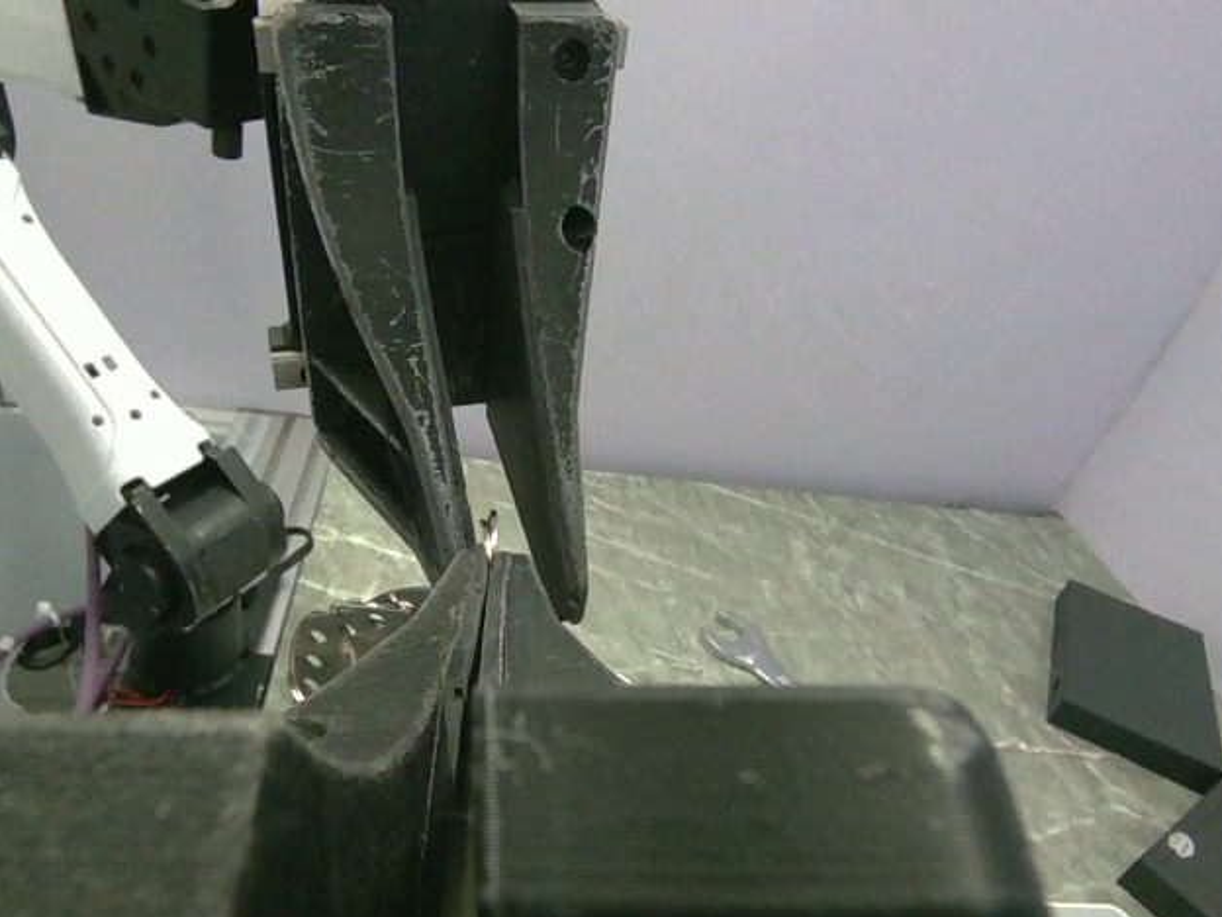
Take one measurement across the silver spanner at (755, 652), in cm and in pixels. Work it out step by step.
True span ≈ 6.2 cm
Edges: (706, 627), (786, 668)
Apparent span = √((786 − 706)² + (668 − 627)²) = 90 px
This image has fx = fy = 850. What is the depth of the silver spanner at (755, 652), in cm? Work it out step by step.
Depth = focal length × true span ÷ apparent span = 850 × 6.2 ÷ 90 = 58.6 cm
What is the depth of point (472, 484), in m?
0.709
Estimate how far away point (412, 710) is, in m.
0.079
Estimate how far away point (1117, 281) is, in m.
0.714
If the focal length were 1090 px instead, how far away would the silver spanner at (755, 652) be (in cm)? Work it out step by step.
Depth = focal length × true span ÷ apparent span = 1090 × 6.2 ÷ 90 = 75.1 cm
